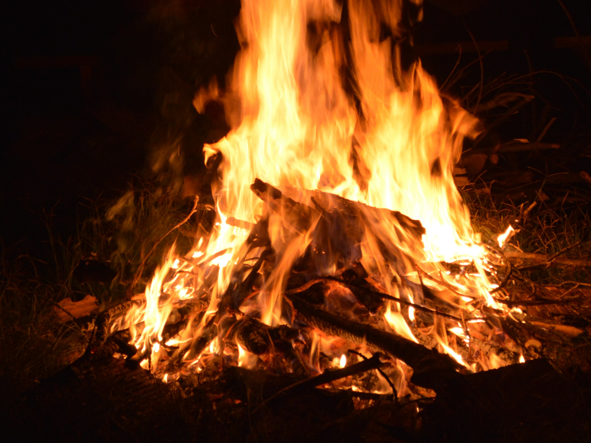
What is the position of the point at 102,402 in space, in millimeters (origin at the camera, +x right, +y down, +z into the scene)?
(-843, 793, 2533)

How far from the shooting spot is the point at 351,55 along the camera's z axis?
14.2ft

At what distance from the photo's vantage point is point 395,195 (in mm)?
3869

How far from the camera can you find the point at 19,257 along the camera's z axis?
4.08 m

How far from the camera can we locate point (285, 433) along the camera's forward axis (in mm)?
2241

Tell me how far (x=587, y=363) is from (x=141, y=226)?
313 centimetres

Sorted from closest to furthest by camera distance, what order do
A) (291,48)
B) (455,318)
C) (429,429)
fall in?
(429,429), (455,318), (291,48)

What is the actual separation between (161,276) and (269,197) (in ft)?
2.59

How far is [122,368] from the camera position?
285cm

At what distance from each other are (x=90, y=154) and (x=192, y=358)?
12.4 feet

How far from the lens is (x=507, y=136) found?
250 inches

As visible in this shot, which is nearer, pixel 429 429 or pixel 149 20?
pixel 429 429

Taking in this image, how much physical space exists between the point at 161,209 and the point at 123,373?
195 cm

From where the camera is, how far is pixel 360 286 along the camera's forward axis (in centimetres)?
299

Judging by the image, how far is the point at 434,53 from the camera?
20.5 ft

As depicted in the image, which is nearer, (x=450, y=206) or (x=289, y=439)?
(x=289, y=439)

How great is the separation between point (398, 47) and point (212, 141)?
1.87m

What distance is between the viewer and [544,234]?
14.6 ft

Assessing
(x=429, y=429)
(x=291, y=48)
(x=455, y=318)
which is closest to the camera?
(x=429, y=429)

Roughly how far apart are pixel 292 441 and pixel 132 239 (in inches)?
96.9

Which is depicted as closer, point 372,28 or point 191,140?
point 372,28

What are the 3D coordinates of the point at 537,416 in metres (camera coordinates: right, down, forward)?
(0.94, 0.76, 2.16)

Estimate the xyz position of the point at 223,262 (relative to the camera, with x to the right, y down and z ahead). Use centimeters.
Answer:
(-44, 25, 348)
